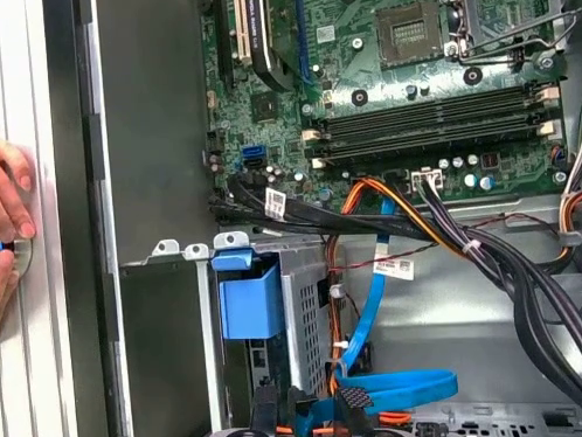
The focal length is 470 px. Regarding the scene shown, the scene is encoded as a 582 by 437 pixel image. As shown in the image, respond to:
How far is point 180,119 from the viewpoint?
31.6 cm

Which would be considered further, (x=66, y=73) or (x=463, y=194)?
(x=463, y=194)

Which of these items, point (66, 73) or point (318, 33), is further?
point (318, 33)

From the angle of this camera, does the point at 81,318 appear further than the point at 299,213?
No

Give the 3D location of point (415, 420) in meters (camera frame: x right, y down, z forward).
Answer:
(0.087, 0.141, 0.322)

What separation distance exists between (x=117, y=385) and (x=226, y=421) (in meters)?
0.054

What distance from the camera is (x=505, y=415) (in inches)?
12.30

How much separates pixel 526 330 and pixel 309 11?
26.4 centimetres

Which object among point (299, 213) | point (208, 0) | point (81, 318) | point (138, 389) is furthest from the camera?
point (208, 0)

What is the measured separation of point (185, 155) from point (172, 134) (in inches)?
0.88

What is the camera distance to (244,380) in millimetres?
209

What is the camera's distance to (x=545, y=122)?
28.1 cm

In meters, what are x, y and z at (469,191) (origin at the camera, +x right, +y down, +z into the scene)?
(0.117, -0.018, 0.308)

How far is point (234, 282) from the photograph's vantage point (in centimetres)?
20.7

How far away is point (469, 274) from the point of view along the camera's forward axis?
325 millimetres

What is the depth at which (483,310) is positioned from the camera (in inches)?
12.67

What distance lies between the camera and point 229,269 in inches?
8.06

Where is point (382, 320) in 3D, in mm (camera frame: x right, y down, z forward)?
(68, 76, 343)

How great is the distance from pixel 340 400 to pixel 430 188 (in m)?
0.168

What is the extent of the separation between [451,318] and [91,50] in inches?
11.01

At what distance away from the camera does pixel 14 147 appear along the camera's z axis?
0.438m

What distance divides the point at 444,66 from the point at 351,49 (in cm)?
6.6

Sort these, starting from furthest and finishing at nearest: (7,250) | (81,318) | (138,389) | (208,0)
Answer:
1. (7,250)
2. (208,0)
3. (138,389)
4. (81,318)
